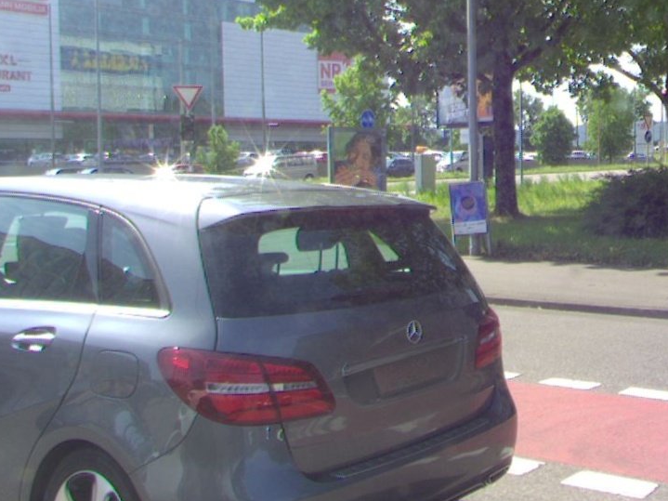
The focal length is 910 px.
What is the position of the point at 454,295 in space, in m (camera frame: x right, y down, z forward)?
(0.49, 0.18, 3.72)

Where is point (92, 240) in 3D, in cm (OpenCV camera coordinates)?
(-86, -5, 367)

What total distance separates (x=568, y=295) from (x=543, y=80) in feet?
57.8

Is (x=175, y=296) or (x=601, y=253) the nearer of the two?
(x=175, y=296)

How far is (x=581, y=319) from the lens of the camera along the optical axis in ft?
33.9

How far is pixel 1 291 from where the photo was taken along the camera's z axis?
4.22m

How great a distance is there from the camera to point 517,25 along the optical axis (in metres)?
19.8

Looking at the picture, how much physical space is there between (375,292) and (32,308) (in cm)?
126

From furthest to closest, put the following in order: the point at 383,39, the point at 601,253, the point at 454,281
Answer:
the point at 383,39 → the point at 601,253 → the point at 454,281

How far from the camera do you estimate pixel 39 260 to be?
4.42 m

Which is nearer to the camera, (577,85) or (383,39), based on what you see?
(383,39)

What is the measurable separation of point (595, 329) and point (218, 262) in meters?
7.09

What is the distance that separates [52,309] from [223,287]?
675 millimetres

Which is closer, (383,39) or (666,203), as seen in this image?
(666,203)

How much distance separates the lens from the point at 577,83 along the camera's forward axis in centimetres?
2687

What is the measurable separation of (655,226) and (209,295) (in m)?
14.7

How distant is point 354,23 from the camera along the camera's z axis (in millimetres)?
22584

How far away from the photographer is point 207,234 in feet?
10.8

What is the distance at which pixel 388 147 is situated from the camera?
75.0ft

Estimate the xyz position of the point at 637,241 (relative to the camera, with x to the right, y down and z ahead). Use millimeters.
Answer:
(5581, -132, 16225)

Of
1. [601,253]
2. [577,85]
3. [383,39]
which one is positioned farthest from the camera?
[577,85]

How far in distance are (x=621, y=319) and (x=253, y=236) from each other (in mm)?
7881

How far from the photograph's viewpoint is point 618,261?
14.0 meters
